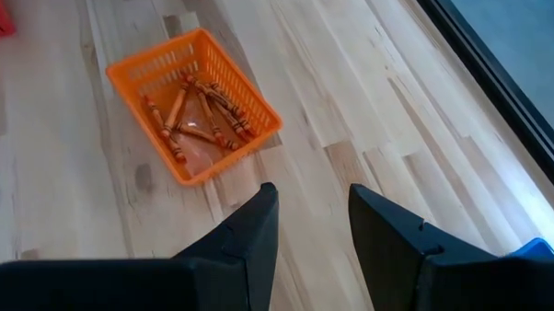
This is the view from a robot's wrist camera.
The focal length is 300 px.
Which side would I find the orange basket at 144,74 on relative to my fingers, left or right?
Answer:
left
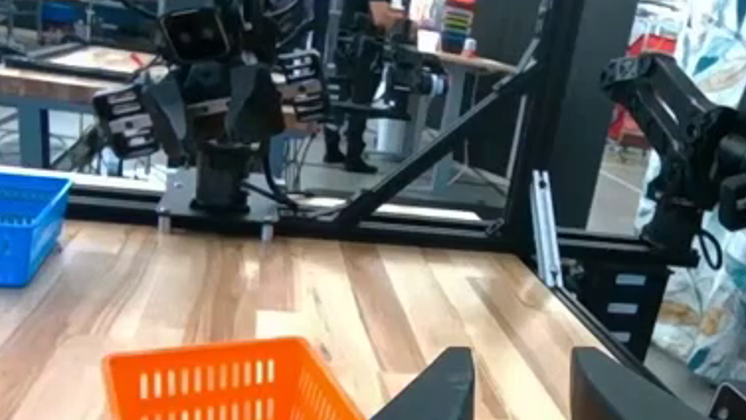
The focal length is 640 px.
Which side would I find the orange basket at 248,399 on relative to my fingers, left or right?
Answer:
left
